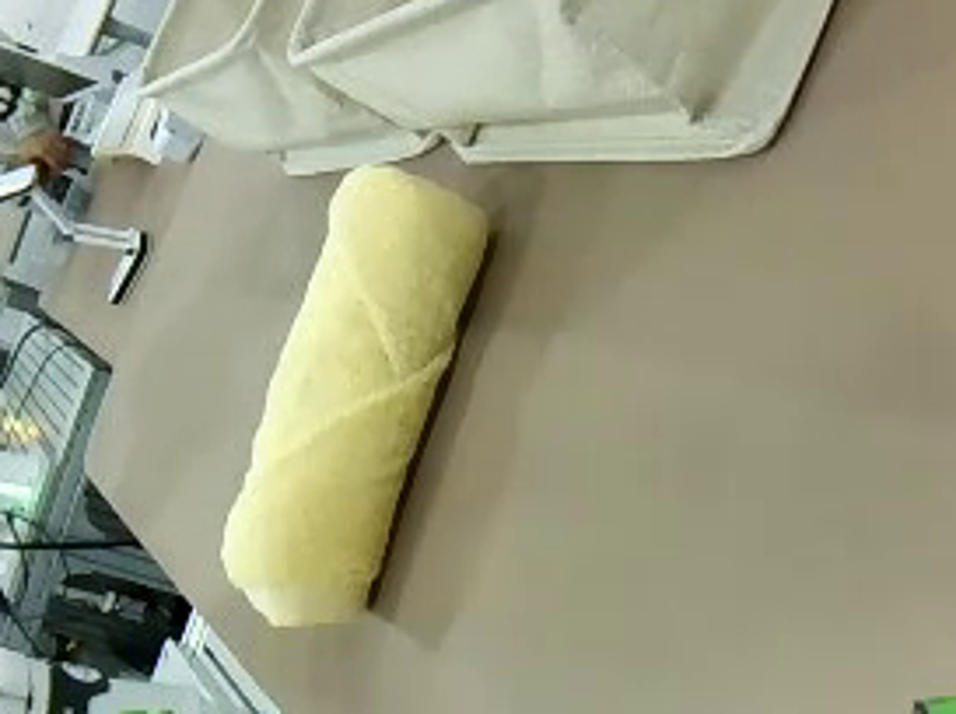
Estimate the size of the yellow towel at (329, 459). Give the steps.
True span: about 22.1 cm
Edges: (274, 624), (423, 183)
Span in the image = sqrt((423 - 274)^2 + (624 - 183)^2) = 465 px
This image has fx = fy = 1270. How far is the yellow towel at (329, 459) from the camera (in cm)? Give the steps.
Depth = focal length * true span / span in the image = 1270 * 22.1 / 465 = 60.4 cm
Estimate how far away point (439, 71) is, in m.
0.527
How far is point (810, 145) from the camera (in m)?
0.460
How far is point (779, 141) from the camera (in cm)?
47.6
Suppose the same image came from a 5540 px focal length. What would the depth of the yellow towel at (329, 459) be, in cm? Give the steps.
Depth = focal length * true span / span in the image = 5540 * 22.1 / 465 = 263.3 cm
